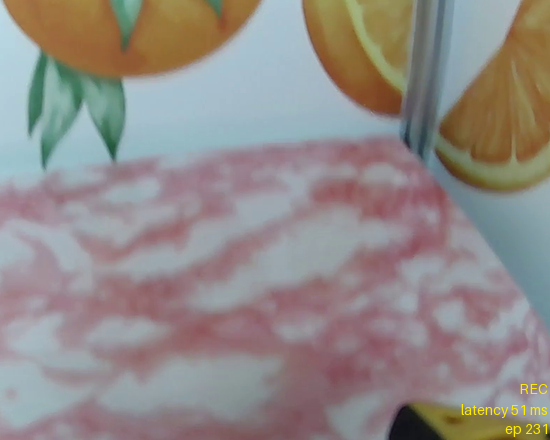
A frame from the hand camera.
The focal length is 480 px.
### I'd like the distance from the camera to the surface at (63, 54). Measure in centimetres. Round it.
40cm

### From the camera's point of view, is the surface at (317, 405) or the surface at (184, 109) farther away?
The surface at (184, 109)

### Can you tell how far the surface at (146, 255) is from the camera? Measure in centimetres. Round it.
36cm

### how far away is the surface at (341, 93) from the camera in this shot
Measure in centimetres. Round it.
51cm

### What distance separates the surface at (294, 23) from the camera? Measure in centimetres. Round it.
44cm

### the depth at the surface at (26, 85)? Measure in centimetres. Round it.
41cm

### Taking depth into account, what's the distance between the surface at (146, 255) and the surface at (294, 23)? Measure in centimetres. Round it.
27cm

